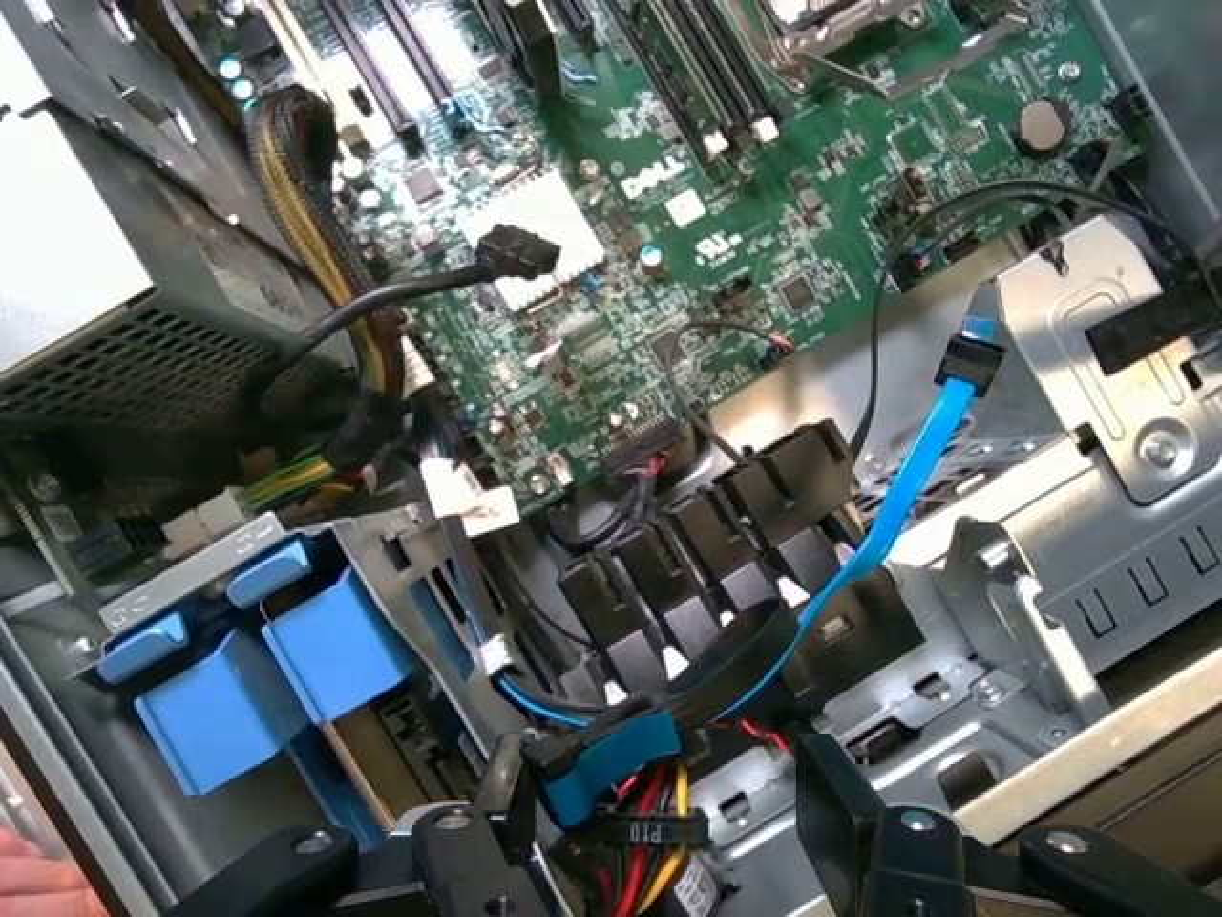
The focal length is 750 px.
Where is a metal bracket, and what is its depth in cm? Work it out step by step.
Position in the image: (999, 574)
Edges: (956, 529), (1062, 713)
Apparent span = sqrt((1062 - 956)**2 + (713 - 529)**2) = 212 px
True span ~ 5.0 cm
Distance = focal length * true span / apparent span = 750 * 5.0 / 212 = 17.7 cm
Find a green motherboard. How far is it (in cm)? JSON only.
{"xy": [770, 234], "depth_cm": 30.9}
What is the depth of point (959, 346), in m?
0.198
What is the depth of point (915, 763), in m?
0.202
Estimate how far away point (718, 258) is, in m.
0.308
